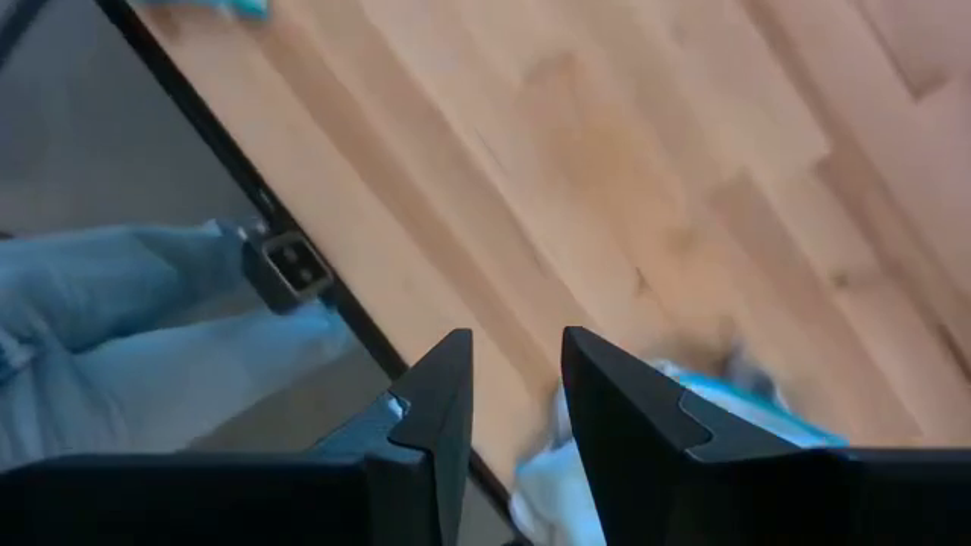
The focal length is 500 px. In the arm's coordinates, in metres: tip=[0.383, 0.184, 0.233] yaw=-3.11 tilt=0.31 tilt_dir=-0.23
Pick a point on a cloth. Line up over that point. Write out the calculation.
Cloth: at (551, 499)
Going straight down, the gripper lands at: (609, 205)
Offset right in the image ≈ -0.023 m
Offset up in the image ≈ -0.209 m
Image right, in the arm's axes = (cos(yaw), sin(yaw)) = (cos(-3.11), sin(-3.11)) = (-1.000, -0.032)
Image up, in the arm's axes = (-sin(yaw), cos(yaw)) = (0.032, -1.000)
Move = offset right × image right + offset up × image up = -0.023 × (-1.000, -0.032) + (-0.209) × (0.032, -1.000) = (0.016, 0.210) m
New position = tip + move = (0.383, 0.184) + (0.016, 0.210) = (0.399, 0.394) m
Length of the move = √(0.016² + 0.210²) = 0.211 m
Lined up before moving (within 0.02 m)? 0.211 ≥ 0.02, so no
